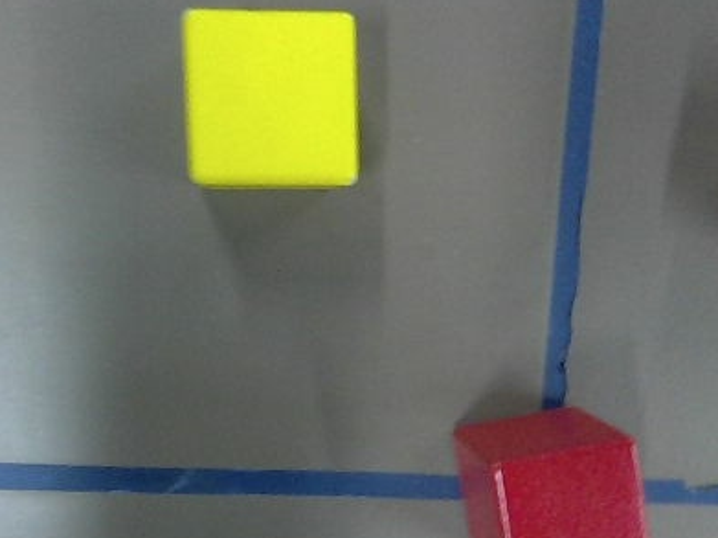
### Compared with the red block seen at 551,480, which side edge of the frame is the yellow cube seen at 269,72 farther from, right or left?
right

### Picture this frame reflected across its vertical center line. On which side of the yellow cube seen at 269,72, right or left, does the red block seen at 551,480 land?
left

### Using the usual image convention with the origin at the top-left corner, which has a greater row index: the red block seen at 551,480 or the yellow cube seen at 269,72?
the red block

